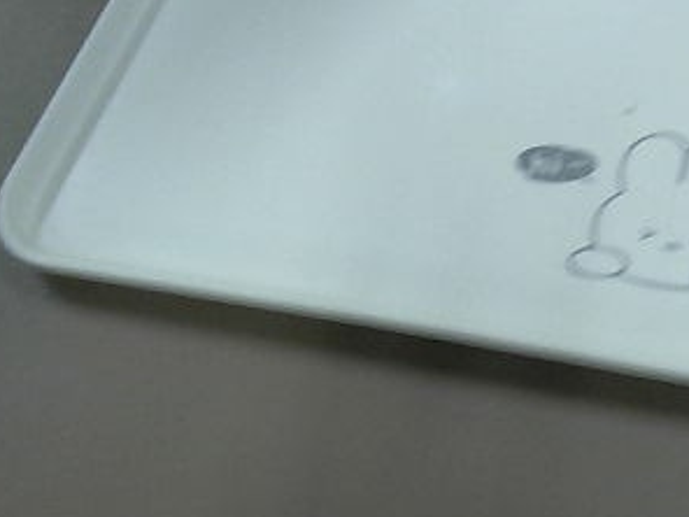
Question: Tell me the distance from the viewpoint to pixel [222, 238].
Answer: About 40.2 centimeters

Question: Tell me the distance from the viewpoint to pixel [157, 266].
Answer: About 40.1 centimeters

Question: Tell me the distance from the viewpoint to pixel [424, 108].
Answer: About 41.2 centimeters

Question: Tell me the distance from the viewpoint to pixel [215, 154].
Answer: About 42.5 centimeters

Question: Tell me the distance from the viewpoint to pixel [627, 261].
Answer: About 35.5 centimeters

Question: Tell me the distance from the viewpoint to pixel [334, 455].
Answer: About 35.5 centimeters

